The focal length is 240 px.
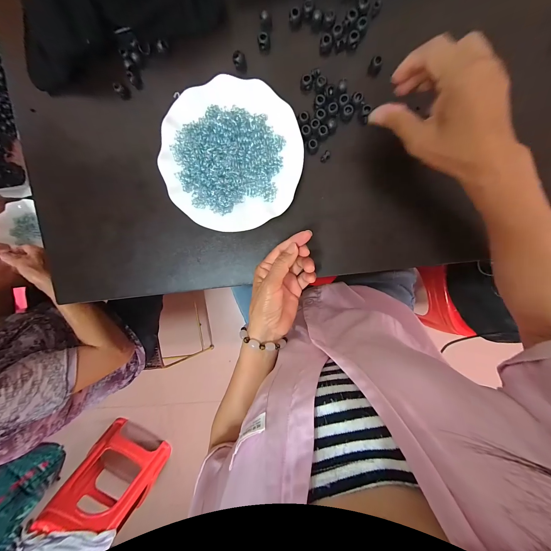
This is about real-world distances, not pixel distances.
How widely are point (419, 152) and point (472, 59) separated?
0.071m

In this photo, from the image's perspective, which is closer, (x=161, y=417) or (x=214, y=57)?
(x=214, y=57)

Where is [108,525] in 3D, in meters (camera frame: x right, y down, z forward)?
(-0.626, 0.935, 0.889)

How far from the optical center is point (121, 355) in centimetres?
53.4

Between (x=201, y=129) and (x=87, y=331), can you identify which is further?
(x=87, y=331)

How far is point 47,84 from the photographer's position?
32.7cm

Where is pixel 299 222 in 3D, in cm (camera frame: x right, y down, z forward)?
(3.3, -7.6, 33.9)

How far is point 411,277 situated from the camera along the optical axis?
537 mm

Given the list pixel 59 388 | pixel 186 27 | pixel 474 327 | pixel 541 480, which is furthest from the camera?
pixel 474 327

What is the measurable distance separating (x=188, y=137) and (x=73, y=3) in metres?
0.178

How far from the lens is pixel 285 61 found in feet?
1.048

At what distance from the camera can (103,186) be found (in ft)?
1.115

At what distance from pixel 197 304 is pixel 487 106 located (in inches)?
40.04

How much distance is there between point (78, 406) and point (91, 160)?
1.902ft

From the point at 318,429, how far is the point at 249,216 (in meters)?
0.254

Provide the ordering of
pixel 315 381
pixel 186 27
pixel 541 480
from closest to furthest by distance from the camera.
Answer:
pixel 541 480
pixel 315 381
pixel 186 27

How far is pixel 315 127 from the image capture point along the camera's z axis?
0.309 meters

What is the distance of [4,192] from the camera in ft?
1.832

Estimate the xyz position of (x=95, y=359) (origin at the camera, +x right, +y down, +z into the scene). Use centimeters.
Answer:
(-37.8, 17.7, 49.9)

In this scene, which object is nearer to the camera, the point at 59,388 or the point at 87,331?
the point at 59,388

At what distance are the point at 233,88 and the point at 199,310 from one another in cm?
89.5

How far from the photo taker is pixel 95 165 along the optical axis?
1.070ft

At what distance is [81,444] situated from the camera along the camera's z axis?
4.112 feet
